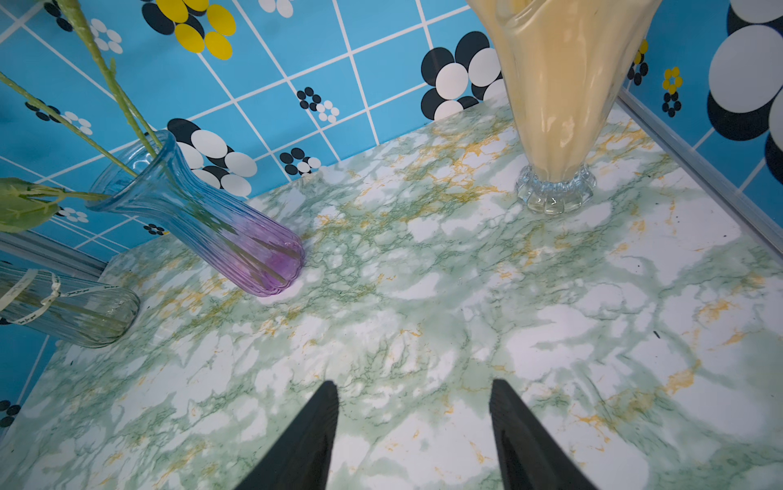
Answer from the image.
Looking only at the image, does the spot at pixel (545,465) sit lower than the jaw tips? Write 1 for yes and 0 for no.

1.

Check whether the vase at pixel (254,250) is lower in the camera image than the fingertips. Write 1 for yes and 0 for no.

0.

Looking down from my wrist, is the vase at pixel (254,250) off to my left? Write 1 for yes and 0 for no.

1

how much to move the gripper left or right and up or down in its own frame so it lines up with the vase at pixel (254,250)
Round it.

It's 20 centimetres to the left and 8 centimetres down in the gripper's frame.

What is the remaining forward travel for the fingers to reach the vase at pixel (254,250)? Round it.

Something like 25 centimetres.

